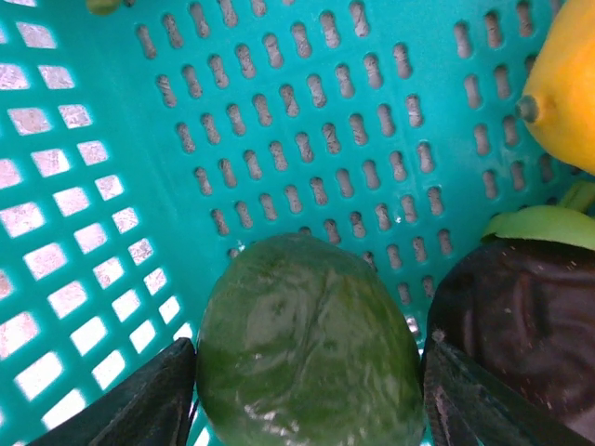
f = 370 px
Q1. In this shot, which object is farther from the gripper's fingertips, the dark brown fruit at (521, 316) or the glossy green fruit at (311, 353)? Answer in JSON.
A1. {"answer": "dark brown fruit"}

Q2. In this image, would the glossy green fruit at (311, 353) be right or left of the yellow fruit at (562, 93)? Answer in JSON.
A2. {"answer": "left"}

Q3. In this photo, which way must the glossy green fruit at (311, 353) travel vertically to reach the yellow fruit at (562, 93): up or down? Answer in JSON.
A3. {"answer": "up"}

